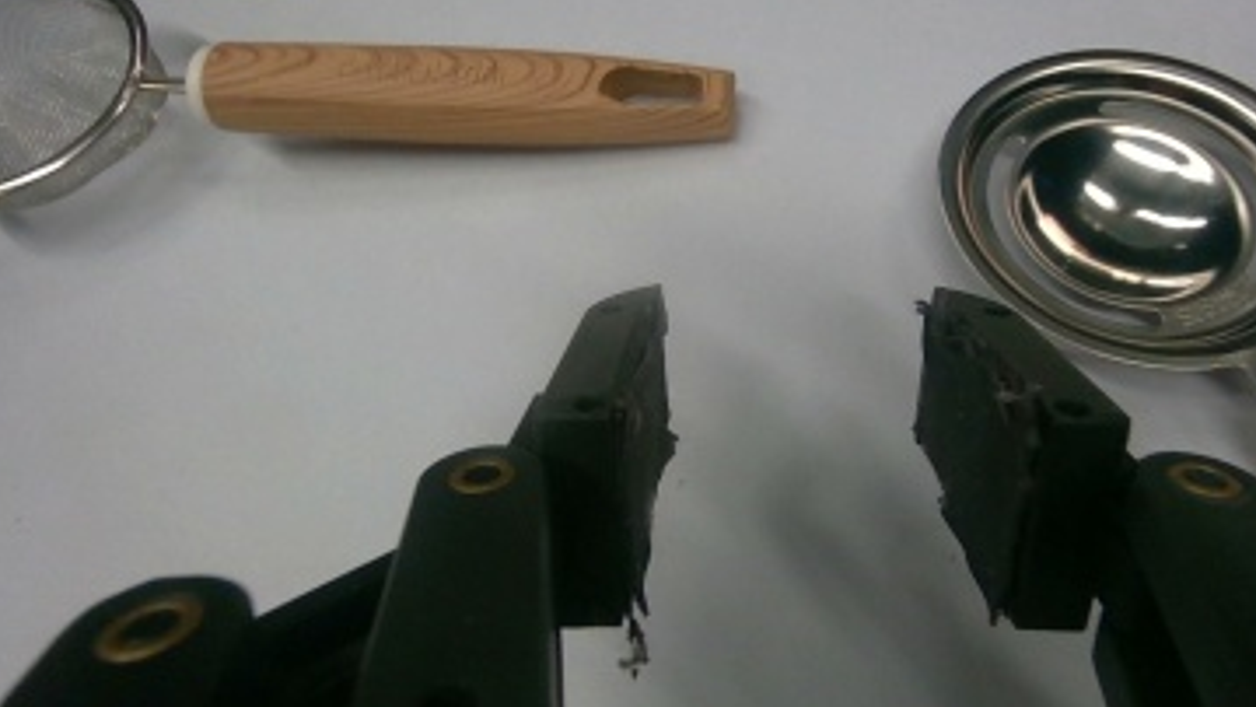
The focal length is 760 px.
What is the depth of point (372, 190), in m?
0.184
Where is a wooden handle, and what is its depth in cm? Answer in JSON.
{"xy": [404, 96], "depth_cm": 16.9}
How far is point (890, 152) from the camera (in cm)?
17.2
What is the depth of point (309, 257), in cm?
17.6
